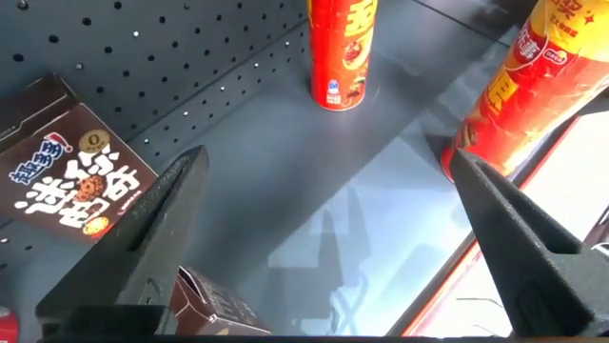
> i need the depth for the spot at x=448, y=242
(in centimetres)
30.1 cm
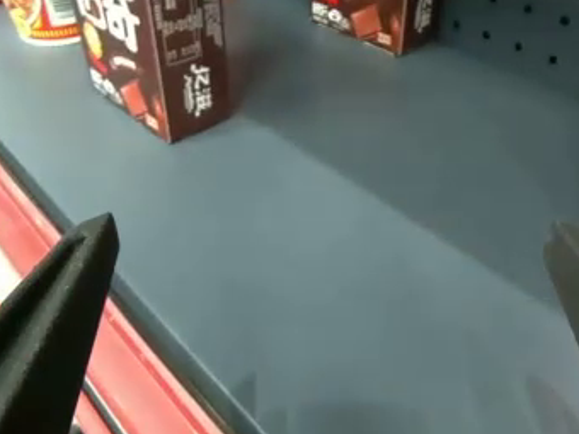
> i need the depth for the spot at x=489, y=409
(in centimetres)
20.7 cm
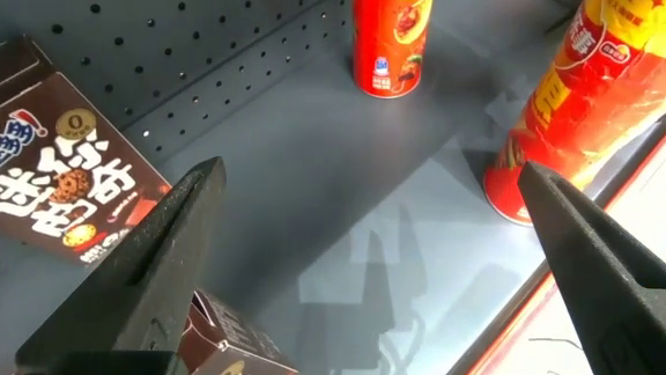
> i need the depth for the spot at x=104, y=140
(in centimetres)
24.5 cm
